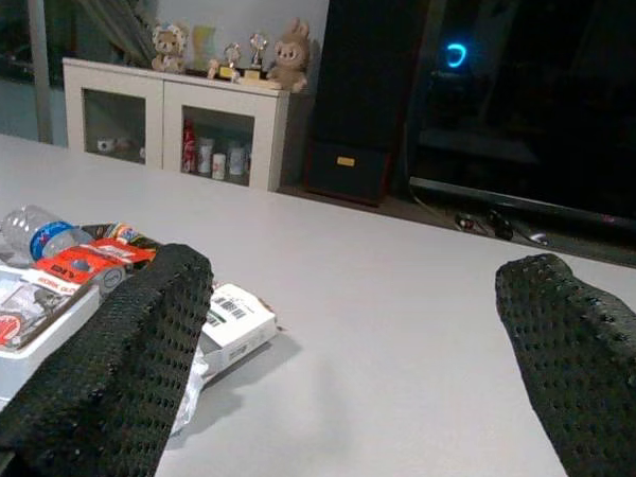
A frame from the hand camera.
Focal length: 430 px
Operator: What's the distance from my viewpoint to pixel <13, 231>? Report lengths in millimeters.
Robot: 412
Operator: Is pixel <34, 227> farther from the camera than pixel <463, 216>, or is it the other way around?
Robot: pixel <463, 216>
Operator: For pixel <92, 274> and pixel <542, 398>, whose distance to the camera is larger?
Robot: pixel <92, 274>
